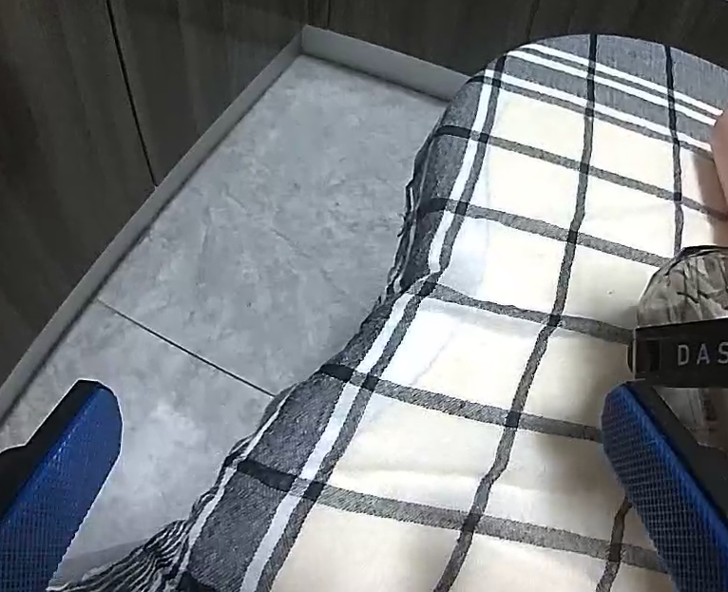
measured depth of pixel 698,149	32.6 centimetres
closer: pixel 194,120 or pixel 293,448	Pixel 293,448
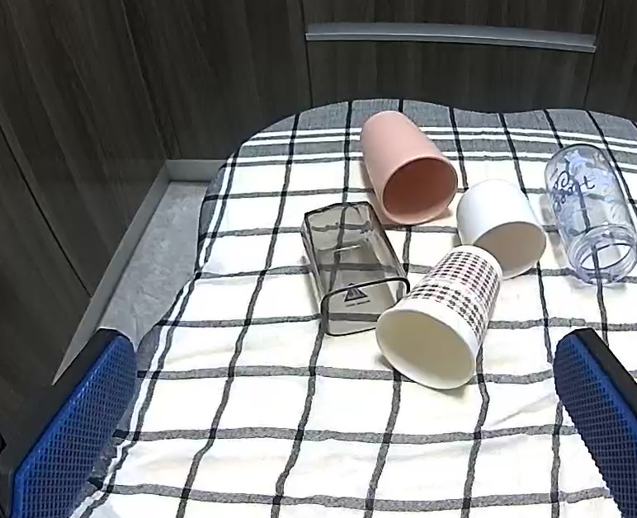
measured depth of pixel 180,285	105.7 centimetres
closer: pixel 143,467 or pixel 556,116	Pixel 143,467
